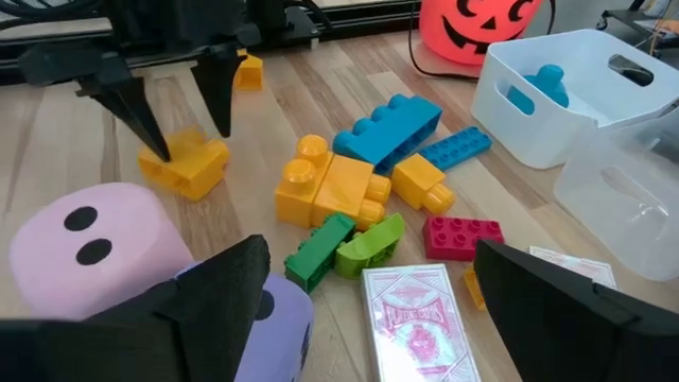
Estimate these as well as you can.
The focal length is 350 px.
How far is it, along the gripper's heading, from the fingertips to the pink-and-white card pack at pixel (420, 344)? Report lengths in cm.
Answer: about 9 cm
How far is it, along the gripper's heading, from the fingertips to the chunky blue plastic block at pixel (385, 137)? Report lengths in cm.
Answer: about 25 cm
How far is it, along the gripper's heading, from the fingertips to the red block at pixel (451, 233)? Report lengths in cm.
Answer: about 16 cm
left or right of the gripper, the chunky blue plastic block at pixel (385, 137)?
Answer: right
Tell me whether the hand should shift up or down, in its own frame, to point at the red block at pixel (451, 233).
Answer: down
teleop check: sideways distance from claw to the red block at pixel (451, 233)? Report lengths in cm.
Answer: 8 cm to the right
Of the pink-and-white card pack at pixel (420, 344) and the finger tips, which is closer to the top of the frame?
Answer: the finger tips
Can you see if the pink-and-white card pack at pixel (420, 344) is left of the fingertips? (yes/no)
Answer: no
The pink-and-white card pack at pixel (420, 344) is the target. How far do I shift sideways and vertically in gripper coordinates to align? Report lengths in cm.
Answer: 4 cm to the right, then 12 cm down
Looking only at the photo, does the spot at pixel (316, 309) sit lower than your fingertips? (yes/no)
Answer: yes
